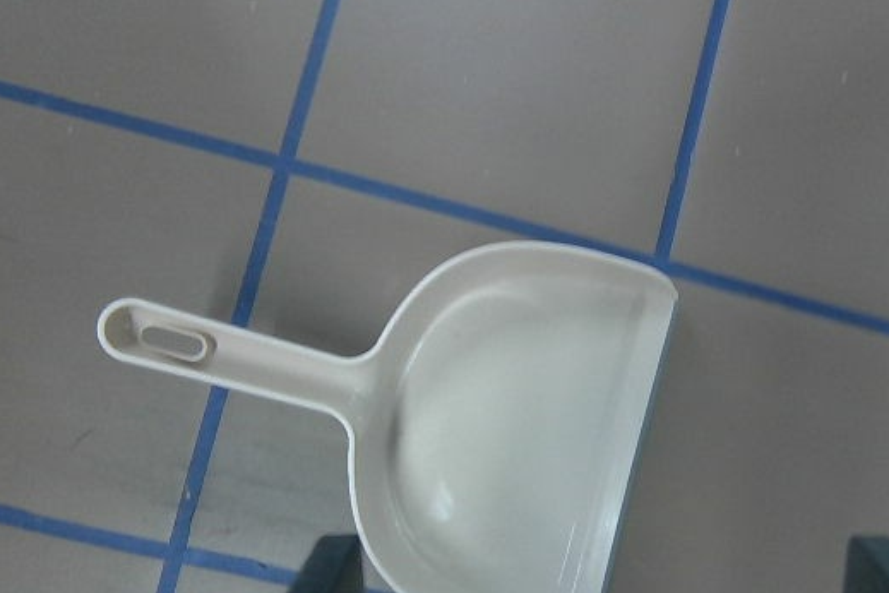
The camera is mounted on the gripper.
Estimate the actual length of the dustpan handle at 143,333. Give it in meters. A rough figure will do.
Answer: 0.14
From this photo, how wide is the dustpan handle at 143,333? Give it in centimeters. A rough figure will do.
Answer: 3
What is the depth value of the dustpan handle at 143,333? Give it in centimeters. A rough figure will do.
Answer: 44
